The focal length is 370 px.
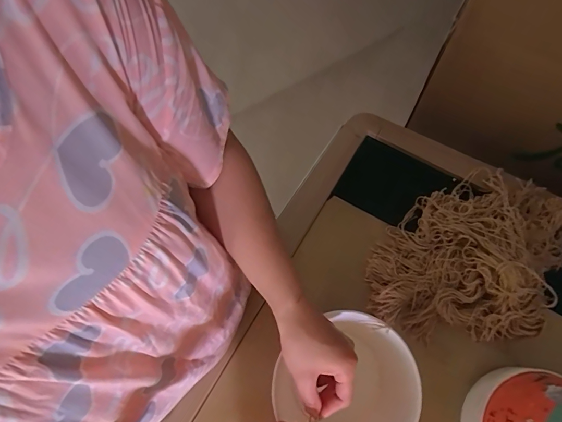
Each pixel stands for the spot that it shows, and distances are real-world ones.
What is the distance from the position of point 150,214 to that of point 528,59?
611 mm

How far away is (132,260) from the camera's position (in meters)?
0.27

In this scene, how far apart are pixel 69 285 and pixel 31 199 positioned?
63mm

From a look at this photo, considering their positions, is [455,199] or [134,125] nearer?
[134,125]

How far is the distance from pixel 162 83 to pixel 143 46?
3.0cm

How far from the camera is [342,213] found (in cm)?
61.8

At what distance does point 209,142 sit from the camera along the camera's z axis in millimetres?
361

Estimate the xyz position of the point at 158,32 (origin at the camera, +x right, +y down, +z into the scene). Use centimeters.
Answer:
(-8.3, -12.1, 26.0)

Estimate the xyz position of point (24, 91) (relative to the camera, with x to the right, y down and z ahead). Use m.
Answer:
(-0.130, -0.061, 0.199)

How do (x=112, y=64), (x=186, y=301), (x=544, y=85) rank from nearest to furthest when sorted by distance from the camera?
(x=112, y=64), (x=186, y=301), (x=544, y=85)

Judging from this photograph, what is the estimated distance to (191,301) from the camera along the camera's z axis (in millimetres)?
348

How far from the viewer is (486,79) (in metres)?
0.64

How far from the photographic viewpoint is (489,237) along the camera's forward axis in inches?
20.04

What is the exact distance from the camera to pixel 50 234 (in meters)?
0.23

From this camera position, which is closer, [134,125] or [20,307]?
[20,307]

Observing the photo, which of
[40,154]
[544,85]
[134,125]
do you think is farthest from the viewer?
[544,85]

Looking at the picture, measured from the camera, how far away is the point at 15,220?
21.2 cm

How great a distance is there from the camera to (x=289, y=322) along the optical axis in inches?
13.97

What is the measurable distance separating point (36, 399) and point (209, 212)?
20.6cm

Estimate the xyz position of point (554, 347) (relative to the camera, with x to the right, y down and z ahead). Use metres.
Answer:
(0.407, 0.202, 0.515)

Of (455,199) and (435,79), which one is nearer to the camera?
(455,199)

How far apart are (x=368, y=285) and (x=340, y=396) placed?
227 mm
